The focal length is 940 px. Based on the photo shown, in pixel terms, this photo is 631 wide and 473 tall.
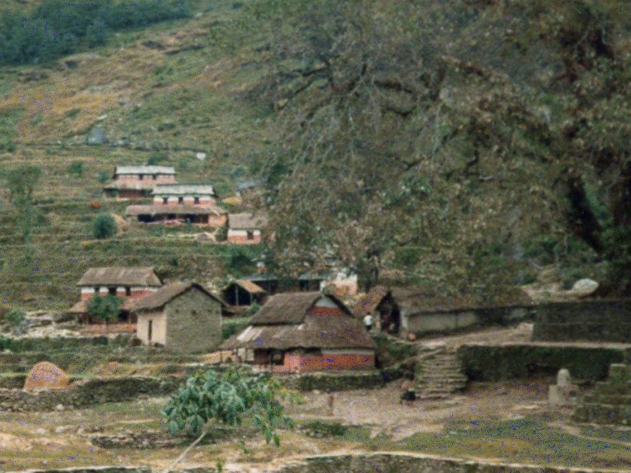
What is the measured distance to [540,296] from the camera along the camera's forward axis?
4511 cm

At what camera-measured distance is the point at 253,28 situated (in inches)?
962

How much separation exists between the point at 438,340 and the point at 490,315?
4.13 m

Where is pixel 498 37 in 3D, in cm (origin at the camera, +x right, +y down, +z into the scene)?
(512, -562, 2688)

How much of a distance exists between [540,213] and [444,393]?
751cm

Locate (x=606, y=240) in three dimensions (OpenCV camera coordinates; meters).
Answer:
(8.11, 0.10, 27.18)

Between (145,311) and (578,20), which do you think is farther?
(145,311)

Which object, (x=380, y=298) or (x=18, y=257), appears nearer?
(x=380, y=298)

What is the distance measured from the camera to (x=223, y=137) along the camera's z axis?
75.8 ft

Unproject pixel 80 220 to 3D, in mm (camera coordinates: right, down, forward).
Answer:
(-17894, -1217, 70059)

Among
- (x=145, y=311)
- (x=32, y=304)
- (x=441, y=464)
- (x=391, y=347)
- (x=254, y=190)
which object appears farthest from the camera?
(x=32, y=304)

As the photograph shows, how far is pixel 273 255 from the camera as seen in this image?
48.0 meters

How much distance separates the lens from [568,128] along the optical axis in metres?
25.9

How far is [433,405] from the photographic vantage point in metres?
29.1

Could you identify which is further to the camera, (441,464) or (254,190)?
(254,190)

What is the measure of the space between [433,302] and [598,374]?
14672 mm

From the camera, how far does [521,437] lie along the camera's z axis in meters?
22.7

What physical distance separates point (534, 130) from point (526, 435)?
810 centimetres

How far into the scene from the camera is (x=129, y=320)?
51.1 m

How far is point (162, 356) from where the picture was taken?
41.8 m

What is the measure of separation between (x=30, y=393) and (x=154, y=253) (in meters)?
28.9

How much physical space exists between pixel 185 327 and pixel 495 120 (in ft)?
76.0

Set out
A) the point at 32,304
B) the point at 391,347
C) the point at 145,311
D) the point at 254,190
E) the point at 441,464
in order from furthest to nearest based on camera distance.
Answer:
the point at 32,304 → the point at 145,311 → the point at 391,347 → the point at 254,190 → the point at 441,464
